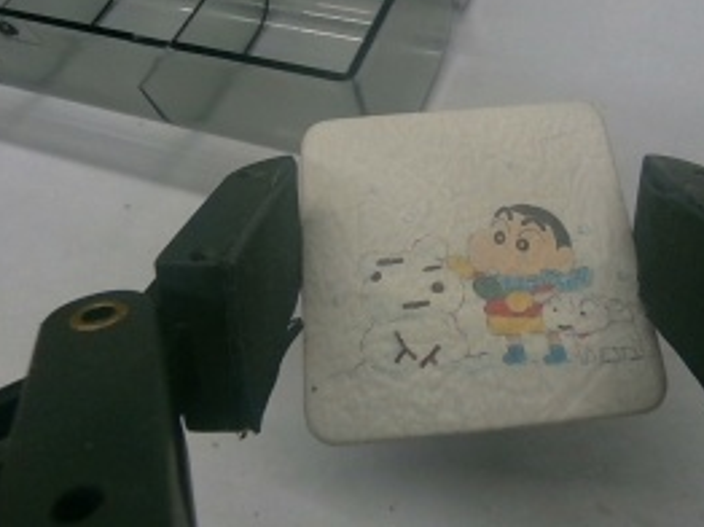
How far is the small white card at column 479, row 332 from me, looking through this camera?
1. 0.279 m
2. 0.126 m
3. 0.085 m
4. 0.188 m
3. 0.085 m
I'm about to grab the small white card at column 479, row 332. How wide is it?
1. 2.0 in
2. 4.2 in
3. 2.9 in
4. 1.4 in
1. 2.0 in
